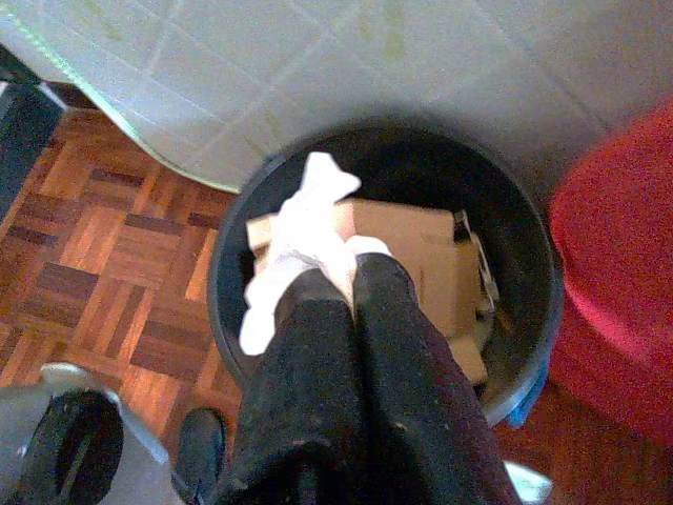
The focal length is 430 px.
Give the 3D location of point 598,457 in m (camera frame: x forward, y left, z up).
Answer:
(0.537, -0.336, -0.265)

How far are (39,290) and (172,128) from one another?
44.9 cm

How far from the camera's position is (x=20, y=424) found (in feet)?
0.955

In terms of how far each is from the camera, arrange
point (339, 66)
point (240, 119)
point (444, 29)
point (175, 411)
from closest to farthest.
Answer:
point (444, 29) → point (339, 66) → point (240, 119) → point (175, 411)

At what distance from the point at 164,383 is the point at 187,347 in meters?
0.064

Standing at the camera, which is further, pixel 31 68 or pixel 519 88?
pixel 31 68

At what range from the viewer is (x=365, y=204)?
456mm

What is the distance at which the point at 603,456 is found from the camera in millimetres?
537

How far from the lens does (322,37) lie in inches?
13.93

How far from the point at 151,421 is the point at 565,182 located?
2.145 feet

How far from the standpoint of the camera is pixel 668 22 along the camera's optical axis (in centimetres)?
26.9

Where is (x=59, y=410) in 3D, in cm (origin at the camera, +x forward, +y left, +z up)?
(31.0, 20.2, -11.9)

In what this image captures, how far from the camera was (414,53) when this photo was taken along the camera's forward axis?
0.343 meters

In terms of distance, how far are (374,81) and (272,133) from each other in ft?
0.565

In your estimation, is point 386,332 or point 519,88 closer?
point 386,332

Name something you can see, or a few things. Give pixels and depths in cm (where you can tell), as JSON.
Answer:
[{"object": "brown cardboard box", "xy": [422, 258], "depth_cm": 45.1}, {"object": "round black bin", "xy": [531, 264]}, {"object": "crumpled white tissue", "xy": [299, 242]}]

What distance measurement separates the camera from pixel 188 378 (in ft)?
2.200

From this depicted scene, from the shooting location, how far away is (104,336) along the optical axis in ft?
2.373
